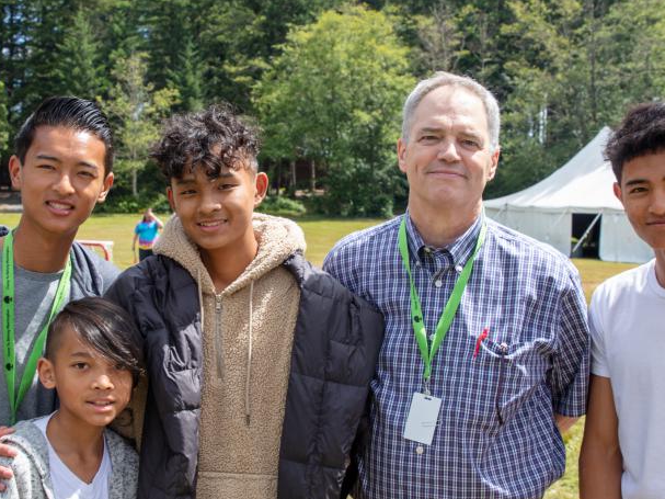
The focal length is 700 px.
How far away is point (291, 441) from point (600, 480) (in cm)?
108

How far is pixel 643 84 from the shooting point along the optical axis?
35.7m

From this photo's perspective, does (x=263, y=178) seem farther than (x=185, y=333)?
Yes

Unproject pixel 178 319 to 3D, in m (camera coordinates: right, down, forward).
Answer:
(-0.49, 0.22, 2.25)

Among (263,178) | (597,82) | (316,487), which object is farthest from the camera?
(597,82)

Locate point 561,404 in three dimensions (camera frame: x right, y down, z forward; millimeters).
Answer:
(839, 566, 2533)

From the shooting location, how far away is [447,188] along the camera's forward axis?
244 cm

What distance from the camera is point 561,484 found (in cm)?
457

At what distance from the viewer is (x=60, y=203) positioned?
243 centimetres

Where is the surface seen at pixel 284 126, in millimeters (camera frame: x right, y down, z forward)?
(-2765, -7058, 40185)

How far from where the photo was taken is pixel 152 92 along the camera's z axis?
46.6 m

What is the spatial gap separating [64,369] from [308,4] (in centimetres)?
4795

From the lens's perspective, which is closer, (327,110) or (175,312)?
(175,312)

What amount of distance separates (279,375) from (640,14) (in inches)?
1518

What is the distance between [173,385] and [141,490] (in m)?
0.37

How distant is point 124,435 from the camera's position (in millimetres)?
2380

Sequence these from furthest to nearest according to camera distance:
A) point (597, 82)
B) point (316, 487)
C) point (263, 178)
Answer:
point (597, 82) > point (263, 178) > point (316, 487)

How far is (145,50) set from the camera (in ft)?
159

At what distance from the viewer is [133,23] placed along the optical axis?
163ft

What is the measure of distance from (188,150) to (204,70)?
46.1 m

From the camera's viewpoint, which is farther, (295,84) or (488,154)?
(295,84)

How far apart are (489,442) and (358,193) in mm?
37667

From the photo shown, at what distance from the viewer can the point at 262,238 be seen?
2486 millimetres
